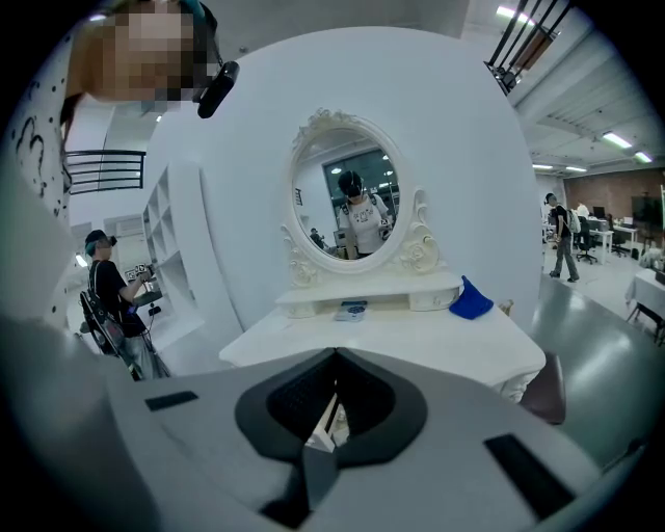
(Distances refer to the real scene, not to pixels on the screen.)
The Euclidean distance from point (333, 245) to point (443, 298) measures 47.4 centimeters.
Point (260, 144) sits 65.5 centimeters from the camera.
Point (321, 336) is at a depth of 51.0 centimeters.
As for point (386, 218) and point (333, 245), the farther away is point (333, 245).
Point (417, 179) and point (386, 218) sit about 19.2 centimeters from each other.
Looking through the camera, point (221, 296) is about 98.2 centimeters away.
